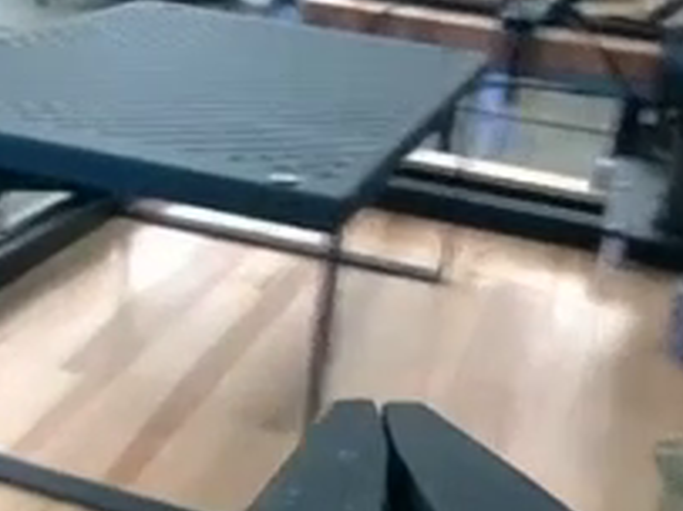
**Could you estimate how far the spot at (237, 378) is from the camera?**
51.9 cm.

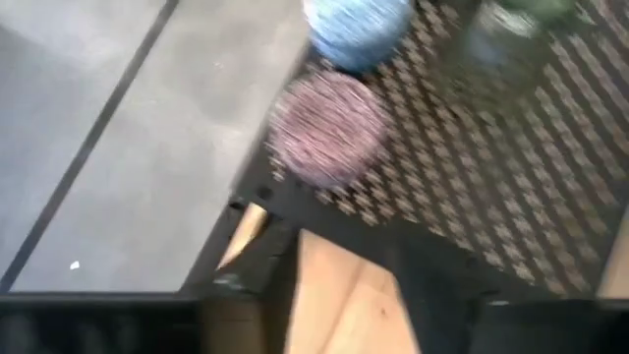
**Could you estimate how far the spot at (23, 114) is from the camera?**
120.4 cm.

